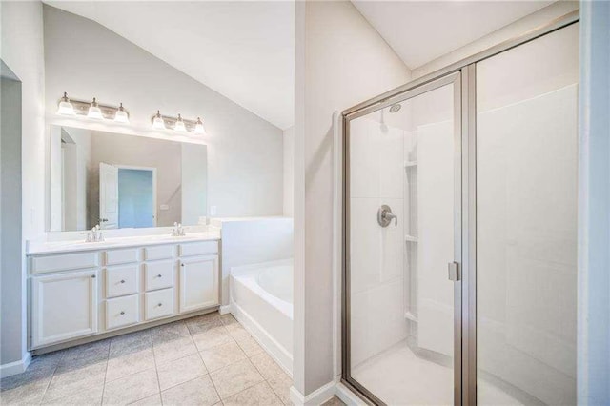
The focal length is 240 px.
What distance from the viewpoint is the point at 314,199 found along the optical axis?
4.70 ft

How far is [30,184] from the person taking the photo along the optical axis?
184cm

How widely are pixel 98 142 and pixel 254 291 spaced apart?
220 centimetres

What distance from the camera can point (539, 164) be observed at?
1292mm

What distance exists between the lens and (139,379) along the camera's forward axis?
1.63 metres

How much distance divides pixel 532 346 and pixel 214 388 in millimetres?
1902

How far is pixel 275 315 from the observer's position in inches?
73.5

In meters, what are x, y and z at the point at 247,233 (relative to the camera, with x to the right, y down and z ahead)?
(-0.67, 0.35, 2.78)

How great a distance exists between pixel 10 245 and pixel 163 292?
1.10 m

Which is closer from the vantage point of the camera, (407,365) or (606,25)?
(606,25)

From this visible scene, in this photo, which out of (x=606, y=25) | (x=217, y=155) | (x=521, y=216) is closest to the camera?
(x=606, y=25)

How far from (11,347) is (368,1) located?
11.2 ft

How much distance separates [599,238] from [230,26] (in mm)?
2595

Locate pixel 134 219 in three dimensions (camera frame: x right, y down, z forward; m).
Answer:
(-1.86, 0.18, 2.61)

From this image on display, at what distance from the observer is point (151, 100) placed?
2693 mm

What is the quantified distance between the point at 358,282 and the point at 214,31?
2.46 m

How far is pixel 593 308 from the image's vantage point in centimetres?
53

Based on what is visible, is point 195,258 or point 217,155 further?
point 217,155

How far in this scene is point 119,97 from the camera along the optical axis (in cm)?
253

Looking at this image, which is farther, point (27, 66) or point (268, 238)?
point (268, 238)

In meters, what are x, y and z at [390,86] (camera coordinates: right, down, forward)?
(0.67, -0.92, 1.88)

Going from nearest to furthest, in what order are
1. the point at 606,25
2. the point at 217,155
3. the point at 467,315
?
the point at 606,25 < the point at 467,315 < the point at 217,155

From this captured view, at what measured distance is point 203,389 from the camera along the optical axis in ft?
5.07
